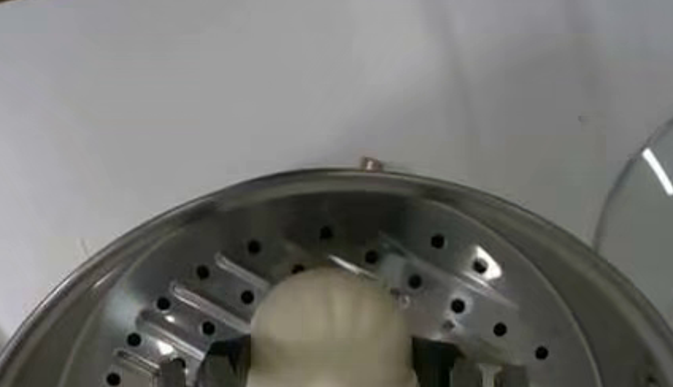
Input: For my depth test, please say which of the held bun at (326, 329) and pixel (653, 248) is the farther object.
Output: pixel (653, 248)
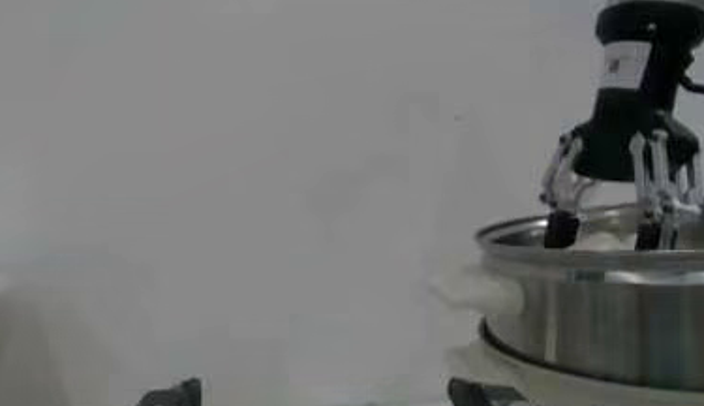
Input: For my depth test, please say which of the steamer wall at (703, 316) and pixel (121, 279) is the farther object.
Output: pixel (121, 279)
